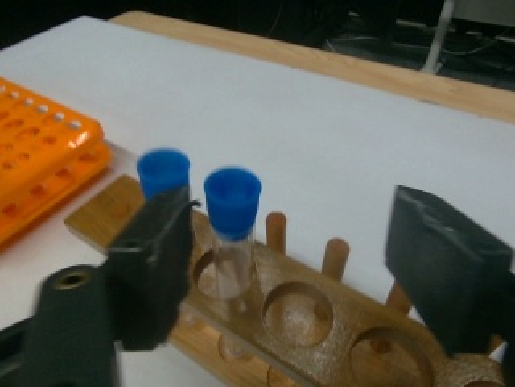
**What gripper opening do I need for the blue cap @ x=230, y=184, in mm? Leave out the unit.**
14

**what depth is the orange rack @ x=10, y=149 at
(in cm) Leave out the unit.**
25.7

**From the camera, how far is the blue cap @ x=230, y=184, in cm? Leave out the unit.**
10.3

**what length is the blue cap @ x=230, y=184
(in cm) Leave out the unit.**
2.1

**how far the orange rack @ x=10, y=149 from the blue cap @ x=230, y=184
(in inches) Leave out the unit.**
9.2

